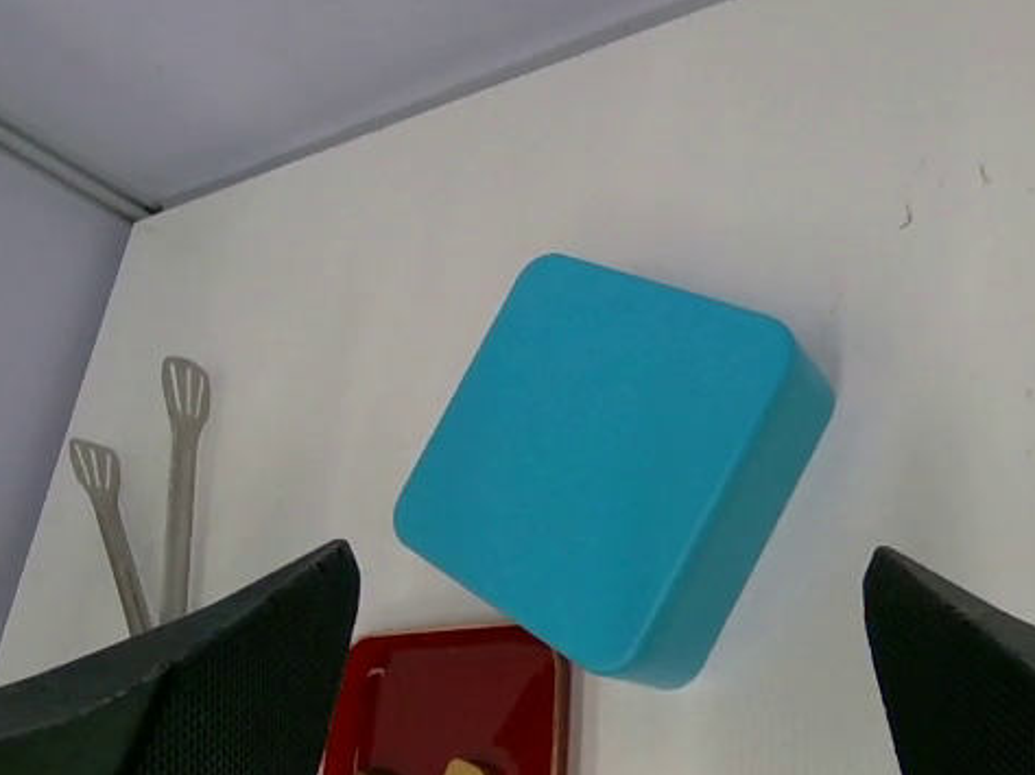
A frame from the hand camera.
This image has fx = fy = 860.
Prompt: Verify: width of the teal box near (603, 479) > 0.4 m? Answer yes or no.
Response: no

Prompt: Tell me the distance from the camera to the teal box near (603, 479).
Response: 0.411 m

Prompt: Depth to the red tray near (477, 695), please.
Response: 0.485 m

